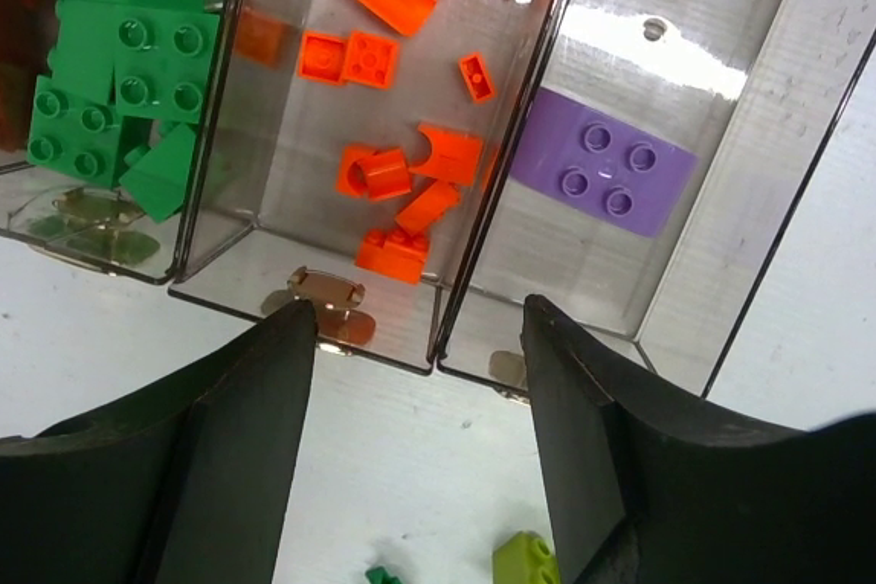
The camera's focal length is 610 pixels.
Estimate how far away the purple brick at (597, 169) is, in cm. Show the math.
True size: about 3.1 cm
Edge pixels: (580, 209), (619, 121)
Size in the image = sqrt((619 - 580)^2 + (209 - 121)^2) = 96 px
Depth = focal length * true size / size in the image = 610 * 3.1 / 96 = 19.7 cm
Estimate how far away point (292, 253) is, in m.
0.220
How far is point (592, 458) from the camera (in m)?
0.083
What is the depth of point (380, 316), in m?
0.193
